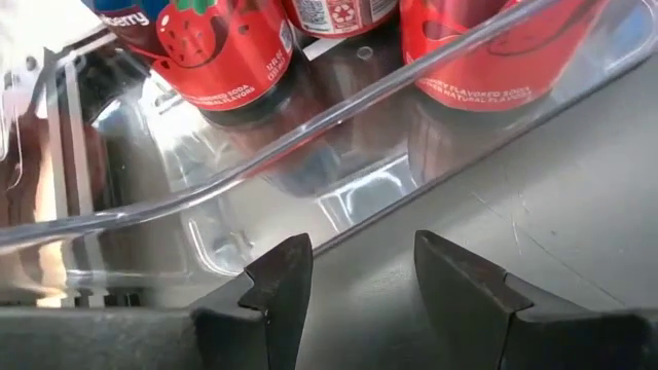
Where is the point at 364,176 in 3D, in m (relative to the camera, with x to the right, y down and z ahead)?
(0.015, -0.005, 0.156)

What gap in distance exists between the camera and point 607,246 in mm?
124

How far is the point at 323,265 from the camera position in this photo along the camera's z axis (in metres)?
0.146

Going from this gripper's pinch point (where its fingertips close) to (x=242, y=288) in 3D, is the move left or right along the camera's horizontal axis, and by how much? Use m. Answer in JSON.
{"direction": "left", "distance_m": 0.028}

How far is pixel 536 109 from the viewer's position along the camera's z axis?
14.8 cm

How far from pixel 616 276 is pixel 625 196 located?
3.2 cm

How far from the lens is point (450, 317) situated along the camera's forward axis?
7.9 cm

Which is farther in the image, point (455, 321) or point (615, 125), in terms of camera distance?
point (615, 125)

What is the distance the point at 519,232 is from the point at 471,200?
22 mm

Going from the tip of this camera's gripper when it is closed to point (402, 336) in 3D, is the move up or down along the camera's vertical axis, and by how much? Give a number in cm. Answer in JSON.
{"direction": "down", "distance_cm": 3.9}

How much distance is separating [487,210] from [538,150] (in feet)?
0.113

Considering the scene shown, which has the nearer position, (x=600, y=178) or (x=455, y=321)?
(x=455, y=321)

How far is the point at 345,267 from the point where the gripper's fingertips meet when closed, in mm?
37

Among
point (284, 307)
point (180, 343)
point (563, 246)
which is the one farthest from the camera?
point (563, 246)

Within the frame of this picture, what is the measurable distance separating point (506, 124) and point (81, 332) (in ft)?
0.530

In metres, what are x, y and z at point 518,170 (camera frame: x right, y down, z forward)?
(0.079, -0.007, 0.140)

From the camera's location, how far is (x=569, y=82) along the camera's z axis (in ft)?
0.492

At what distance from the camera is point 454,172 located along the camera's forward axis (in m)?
0.150

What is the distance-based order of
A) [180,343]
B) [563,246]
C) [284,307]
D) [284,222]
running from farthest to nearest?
[284,222]
[563,246]
[284,307]
[180,343]

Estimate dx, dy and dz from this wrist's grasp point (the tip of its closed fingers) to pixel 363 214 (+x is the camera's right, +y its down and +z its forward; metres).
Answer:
(0.004, -0.007, 0.042)

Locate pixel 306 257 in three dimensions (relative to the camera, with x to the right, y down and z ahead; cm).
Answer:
(-0.7, 1.9, 9.2)

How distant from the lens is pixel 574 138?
140 millimetres

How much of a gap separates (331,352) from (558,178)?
11.7cm

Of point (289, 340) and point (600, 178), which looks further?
point (600, 178)

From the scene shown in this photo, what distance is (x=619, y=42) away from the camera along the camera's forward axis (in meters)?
0.153

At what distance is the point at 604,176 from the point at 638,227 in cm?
2.2

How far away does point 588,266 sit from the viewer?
12.3 cm
